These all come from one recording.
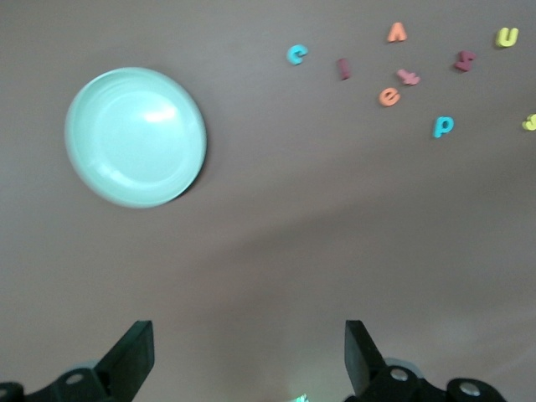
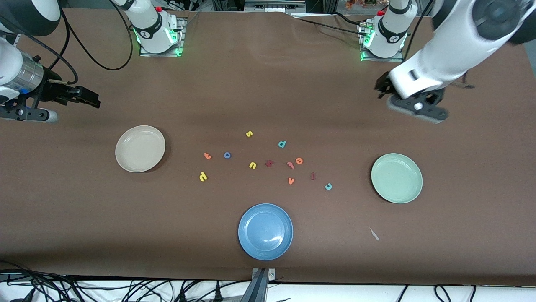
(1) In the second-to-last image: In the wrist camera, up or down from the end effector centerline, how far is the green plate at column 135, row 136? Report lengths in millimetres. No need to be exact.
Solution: Up: 136 millimeters
